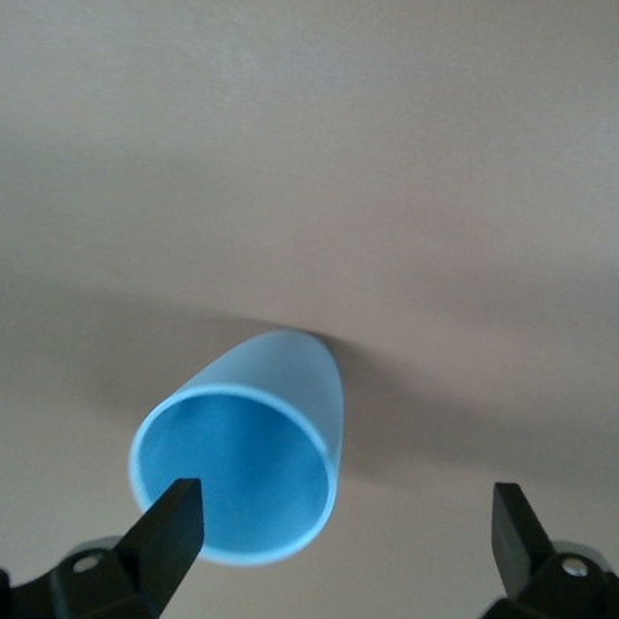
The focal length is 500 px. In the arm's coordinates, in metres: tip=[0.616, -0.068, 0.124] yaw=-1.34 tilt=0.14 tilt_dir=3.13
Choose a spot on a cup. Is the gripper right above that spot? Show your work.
Cup: at (254, 424)
Going straight down, the gripper lands at: (371, 360)
Offset right in the image: about -0.062 m
Offset up in the image: about -0.028 m
Image right, in the arm's axes = (cos(yaw), sin(yaw)) = (cos(-1.34), sin(-1.34)) = (0.229, -0.973)
Image up, in the arm's axes = (-sin(yaw), cos(yaw)) = (0.973, 0.229)
Move = offset right * image right + offset up * image up = -0.062 * (0.229, -0.973) + (-0.028) * (0.973, 0.229) = (-0.041, 0.054) m
Target = tip + move = (0.616, -0.068) + (-0.041, 0.054) = (0.575, -0.014) m
Distance to move = sqrt((-0.041)^2 + 0.054^2) = 0.068 m
Lined up (within 0.02 m)? 0.068 >= 0.02, so no
